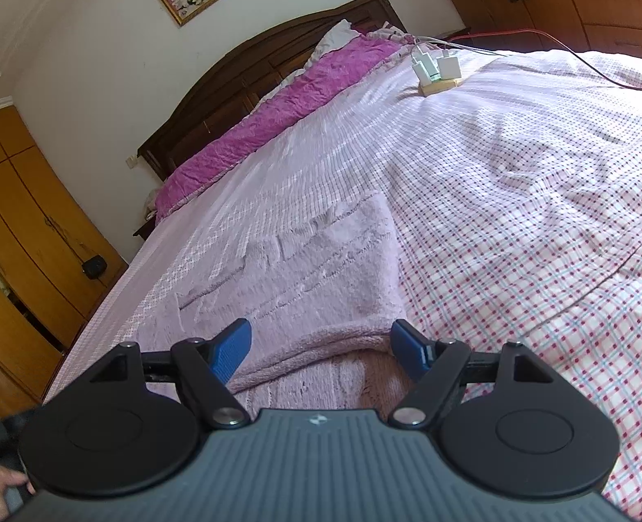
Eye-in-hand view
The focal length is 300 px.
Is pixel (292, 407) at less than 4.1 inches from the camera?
No.
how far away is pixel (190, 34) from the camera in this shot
~1599 millimetres.
